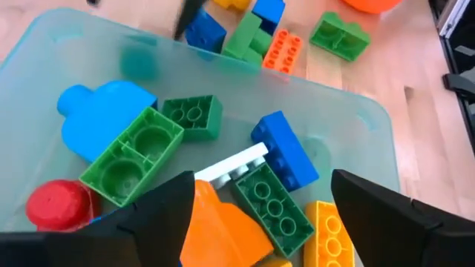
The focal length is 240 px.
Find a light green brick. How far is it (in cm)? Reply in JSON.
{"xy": [133, 155], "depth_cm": 15.7}
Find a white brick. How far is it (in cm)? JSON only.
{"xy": [231, 165], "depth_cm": 17.8}
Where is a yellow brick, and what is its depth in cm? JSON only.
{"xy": [331, 233], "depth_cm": 18.5}
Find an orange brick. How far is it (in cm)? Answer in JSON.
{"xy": [219, 233], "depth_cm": 14.8}
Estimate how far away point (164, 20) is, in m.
0.256
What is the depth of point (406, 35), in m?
0.364
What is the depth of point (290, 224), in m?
0.182
